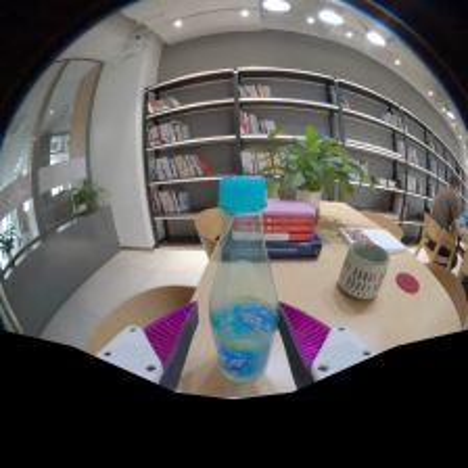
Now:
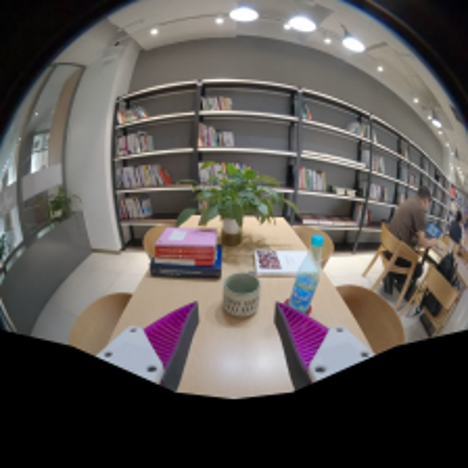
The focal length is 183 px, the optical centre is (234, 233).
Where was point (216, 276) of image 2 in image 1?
[313, 255]
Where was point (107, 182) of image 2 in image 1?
[139, 174]
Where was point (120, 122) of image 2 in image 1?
[150, 111]
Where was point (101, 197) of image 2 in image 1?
[132, 190]
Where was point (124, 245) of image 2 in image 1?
[157, 242]
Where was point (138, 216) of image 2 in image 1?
[175, 209]
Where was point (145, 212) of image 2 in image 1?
[182, 205]
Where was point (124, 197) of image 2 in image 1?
[157, 190]
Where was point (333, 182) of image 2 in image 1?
[374, 173]
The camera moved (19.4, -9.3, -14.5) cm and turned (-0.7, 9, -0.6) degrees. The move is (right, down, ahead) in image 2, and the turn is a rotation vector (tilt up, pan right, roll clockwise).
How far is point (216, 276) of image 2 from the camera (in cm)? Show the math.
In image 1: (313, 255)
Lens distortion: too large to triangulate
Estimated depth ≈ 61.9 cm
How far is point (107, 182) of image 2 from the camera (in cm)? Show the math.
In image 1: (139, 174)
Lens distortion: too large to triangulate
Estimated depth ≈ 172.4 cm
